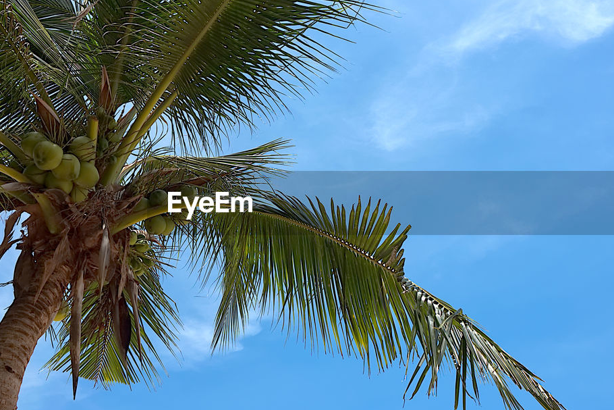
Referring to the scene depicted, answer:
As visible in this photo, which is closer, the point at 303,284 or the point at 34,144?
the point at 34,144

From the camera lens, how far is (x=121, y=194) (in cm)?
485

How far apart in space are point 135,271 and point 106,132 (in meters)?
1.12

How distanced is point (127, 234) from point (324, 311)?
1595 millimetres

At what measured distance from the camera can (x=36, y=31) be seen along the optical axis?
184 inches

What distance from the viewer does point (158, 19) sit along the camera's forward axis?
4.42m

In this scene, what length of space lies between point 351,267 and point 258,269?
0.93 m

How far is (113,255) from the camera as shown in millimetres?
4799

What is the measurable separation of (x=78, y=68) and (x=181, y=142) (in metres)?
0.95

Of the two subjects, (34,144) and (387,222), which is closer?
(34,144)

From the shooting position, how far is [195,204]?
4.98 m

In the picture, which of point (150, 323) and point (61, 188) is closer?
point (61, 188)

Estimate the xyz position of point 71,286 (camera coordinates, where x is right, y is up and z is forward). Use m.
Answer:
(-1.59, -0.55, 4.87)

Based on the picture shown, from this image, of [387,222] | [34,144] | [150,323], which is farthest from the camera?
[150,323]

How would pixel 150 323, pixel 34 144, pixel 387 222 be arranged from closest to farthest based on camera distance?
pixel 34 144 → pixel 387 222 → pixel 150 323

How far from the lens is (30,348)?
453cm

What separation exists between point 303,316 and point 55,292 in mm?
1861

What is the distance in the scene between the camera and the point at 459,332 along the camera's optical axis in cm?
481

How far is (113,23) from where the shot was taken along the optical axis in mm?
4647

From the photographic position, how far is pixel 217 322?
6.62 meters

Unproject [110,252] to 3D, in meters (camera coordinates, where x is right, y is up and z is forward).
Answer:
(-1.26, -0.30, 4.63)

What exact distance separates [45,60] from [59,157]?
1646mm

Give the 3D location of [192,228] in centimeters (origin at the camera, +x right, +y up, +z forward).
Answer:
(-92, -19, 581)
